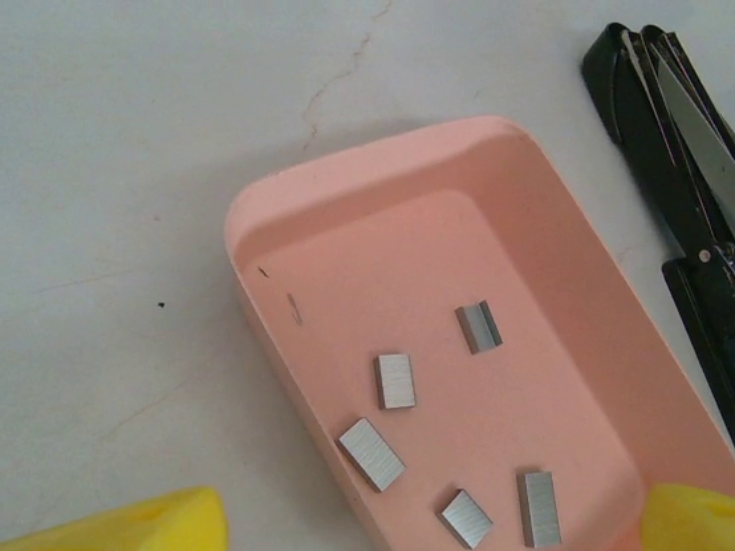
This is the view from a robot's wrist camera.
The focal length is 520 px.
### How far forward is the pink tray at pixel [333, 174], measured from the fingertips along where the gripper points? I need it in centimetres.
10.6 centimetres.

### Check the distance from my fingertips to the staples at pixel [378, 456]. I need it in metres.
0.088 metres.

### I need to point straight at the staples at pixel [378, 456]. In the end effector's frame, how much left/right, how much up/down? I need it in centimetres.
1.8 centimetres left; 4.8 centimetres down.

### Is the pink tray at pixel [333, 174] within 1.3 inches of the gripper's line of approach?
Nope.

